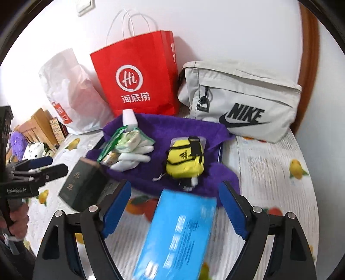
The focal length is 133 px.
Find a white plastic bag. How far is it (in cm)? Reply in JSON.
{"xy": [71, 86], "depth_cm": 28.3}
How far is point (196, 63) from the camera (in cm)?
26.6
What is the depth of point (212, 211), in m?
0.170
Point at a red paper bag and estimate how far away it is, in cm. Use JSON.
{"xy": [138, 79], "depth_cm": 32.2}
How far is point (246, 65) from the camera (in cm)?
26.8
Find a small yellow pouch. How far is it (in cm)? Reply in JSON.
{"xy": [185, 161], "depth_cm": 25.0}
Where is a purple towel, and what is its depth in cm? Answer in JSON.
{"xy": [172, 127], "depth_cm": 37.3}
